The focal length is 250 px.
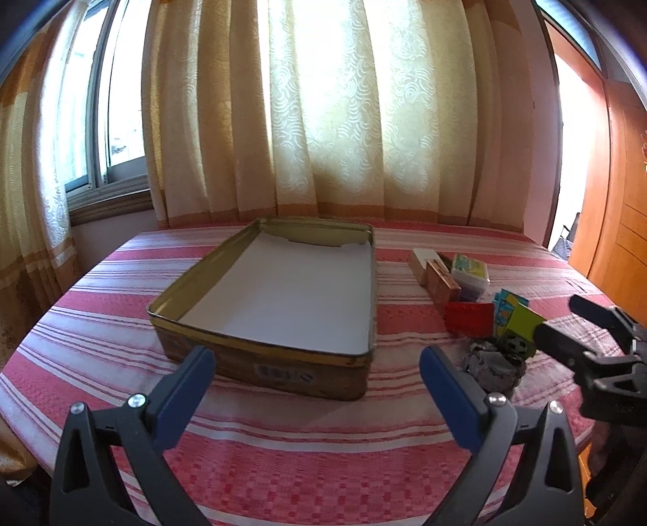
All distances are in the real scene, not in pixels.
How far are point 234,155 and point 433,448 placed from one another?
0.576 m

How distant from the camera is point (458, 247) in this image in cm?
45.8

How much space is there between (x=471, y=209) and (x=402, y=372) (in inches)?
23.06

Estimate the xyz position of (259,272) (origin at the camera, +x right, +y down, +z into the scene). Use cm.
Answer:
(-7.7, -0.6, 33.2)

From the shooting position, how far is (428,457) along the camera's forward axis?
0.402 feet

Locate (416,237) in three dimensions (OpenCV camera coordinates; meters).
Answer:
(0.213, -0.083, 0.491)

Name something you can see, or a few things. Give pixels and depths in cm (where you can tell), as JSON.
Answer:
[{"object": "open gold tin", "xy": [259, 366], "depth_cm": 16.6}, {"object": "wooden wardrobe", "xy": [615, 202]}, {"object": "window", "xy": [117, 101]}]

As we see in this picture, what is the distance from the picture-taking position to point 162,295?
20.3 cm

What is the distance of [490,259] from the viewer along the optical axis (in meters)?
0.406

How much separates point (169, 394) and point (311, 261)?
309 millimetres

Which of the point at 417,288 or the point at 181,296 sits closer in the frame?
the point at 181,296

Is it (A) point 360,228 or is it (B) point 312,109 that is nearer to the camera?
(A) point 360,228

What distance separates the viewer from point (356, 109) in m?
0.428

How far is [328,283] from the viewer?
1.028 feet

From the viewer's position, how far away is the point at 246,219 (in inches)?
22.02

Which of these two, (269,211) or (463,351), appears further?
(269,211)

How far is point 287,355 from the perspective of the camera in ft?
0.499

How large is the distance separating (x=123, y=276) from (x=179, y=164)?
0.293m
